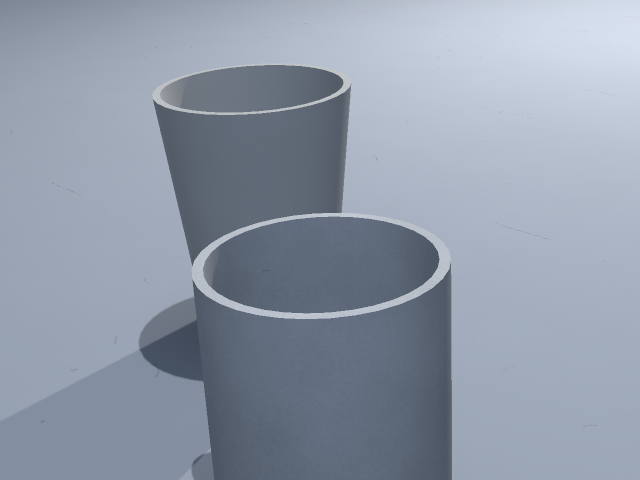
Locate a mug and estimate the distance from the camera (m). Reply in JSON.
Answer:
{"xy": [332, 364], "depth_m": 0.252}

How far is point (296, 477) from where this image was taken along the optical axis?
0.265 metres

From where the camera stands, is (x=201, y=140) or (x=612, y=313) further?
(x=612, y=313)

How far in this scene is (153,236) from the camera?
21.61 inches

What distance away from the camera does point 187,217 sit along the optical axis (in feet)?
1.359

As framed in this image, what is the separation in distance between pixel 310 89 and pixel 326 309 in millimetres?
149

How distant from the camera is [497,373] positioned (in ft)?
1.320

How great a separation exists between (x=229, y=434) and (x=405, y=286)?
0.223ft

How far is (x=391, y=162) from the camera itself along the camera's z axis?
0.639 m

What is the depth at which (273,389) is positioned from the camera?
25.7 centimetres

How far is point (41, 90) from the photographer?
0.851 meters

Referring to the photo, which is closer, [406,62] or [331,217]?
[331,217]

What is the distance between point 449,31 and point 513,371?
2.053 ft

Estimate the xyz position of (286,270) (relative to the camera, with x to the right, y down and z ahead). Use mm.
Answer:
(-10, 9, 311)

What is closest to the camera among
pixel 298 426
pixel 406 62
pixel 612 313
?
pixel 298 426

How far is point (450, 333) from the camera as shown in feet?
0.916

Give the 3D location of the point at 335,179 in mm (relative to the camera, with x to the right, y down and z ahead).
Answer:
(6, -24, 411)

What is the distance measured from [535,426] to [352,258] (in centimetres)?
10.5
